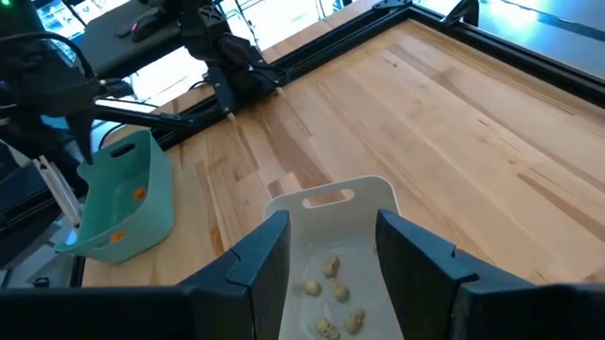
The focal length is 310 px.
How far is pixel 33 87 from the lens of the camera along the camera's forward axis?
34.1cm

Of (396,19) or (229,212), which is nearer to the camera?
(229,212)

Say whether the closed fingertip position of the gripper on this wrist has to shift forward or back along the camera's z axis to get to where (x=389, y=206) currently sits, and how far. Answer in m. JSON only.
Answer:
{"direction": "forward", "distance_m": 0.196}

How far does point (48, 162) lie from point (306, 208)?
47.9 cm

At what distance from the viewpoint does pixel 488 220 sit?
0.327 meters

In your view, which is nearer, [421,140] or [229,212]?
[421,140]

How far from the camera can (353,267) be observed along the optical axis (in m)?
0.341

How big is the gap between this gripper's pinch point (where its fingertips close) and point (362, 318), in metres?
0.239

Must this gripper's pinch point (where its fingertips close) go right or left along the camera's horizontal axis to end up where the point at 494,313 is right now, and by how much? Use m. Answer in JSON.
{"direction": "right", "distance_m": 0.019}

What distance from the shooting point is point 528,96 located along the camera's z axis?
1.344 ft

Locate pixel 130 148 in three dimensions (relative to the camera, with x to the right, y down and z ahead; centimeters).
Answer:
(-31.7, -3.9, 54.6)

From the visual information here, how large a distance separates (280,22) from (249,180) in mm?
2672

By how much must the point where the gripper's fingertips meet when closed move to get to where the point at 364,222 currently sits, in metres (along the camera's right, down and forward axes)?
(0.055, 0.042, 0.245)

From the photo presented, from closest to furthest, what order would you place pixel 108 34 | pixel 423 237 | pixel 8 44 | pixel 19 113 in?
pixel 423 237, pixel 8 44, pixel 19 113, pixel 108 34

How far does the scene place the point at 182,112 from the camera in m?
0.639

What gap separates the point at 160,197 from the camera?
0.447 meters

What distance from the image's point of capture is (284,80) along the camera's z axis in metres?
0.612

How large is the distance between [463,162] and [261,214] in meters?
0.274

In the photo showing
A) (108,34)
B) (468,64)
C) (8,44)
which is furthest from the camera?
(108,34)

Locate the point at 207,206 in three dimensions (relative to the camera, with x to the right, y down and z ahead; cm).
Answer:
(-15.5, 5.6, 47.4)

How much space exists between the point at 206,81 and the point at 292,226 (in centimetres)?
51.7

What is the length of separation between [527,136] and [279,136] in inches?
13.93

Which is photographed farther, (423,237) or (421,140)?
(421,140)

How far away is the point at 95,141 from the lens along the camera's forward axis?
28.45 inches

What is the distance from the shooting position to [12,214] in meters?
0.609

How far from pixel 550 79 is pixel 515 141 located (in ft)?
0.391

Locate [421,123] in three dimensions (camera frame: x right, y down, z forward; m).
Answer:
(0.164, -0.068, 0.442)
